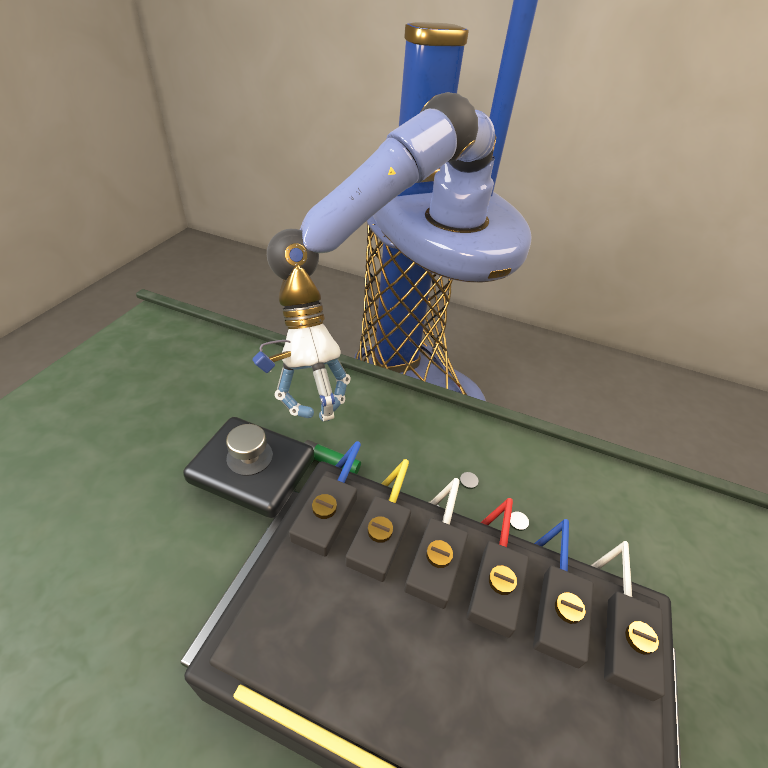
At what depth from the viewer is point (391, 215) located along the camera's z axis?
1.181 m

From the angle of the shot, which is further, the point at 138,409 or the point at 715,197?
the point at 715,197

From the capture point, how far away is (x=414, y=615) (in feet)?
1.684

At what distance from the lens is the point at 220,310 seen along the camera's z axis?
7.679ft

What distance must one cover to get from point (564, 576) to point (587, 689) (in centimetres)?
10.8

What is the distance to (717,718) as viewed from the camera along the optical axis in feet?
1.810

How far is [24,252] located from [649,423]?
2.828 meters

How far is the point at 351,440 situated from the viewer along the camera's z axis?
0.813m

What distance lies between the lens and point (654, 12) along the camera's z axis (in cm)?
153.9

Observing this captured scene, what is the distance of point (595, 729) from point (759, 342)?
2.242m

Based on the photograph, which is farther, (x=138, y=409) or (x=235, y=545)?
(x=138, y=409)

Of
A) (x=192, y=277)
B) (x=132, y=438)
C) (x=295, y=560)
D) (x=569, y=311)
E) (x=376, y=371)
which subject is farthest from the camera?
(x=192, y=277)

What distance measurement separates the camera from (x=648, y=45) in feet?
5.231

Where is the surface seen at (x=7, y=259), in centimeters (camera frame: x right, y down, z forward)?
(-162.0, -53.6, 200.1)

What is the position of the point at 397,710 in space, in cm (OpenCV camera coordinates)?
(1.3, 31.6, 44.9)

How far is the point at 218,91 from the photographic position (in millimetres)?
2290

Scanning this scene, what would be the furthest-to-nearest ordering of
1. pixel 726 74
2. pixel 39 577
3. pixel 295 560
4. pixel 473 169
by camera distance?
1. pixel 726 74
2. pixel 473 169
3. pixel 39 577
4. pixel 295 560

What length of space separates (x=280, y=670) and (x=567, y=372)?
2.004 meters

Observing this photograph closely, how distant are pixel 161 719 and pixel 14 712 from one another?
159mm

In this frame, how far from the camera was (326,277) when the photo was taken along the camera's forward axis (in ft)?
8.635

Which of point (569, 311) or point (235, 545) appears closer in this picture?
point (235, 545)

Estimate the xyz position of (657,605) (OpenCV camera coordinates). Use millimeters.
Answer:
(318, 258, 541)

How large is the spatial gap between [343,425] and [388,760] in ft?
1.624
